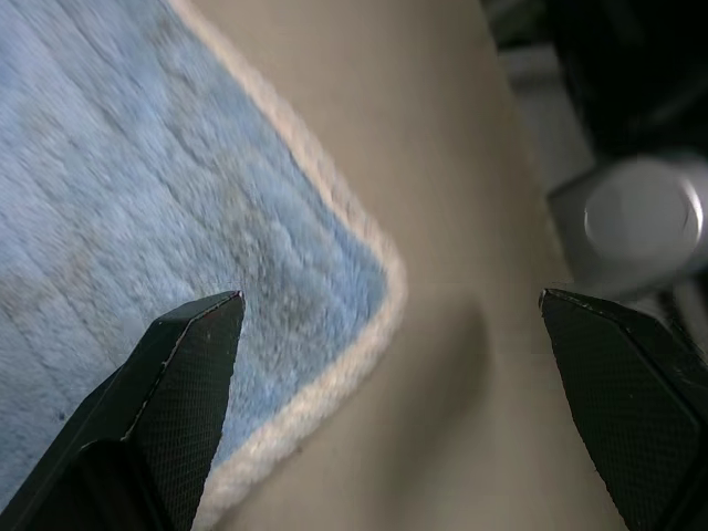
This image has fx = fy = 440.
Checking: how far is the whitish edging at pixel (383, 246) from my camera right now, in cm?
Approximately 11 cm.
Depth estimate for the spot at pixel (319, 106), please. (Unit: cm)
Roughly 12 cm.
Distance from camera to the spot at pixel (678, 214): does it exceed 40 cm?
no
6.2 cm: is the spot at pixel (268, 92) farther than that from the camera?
yes
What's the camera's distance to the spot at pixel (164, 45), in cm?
Somewhere near 12 cm.
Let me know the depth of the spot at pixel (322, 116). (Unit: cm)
About 12 cm.
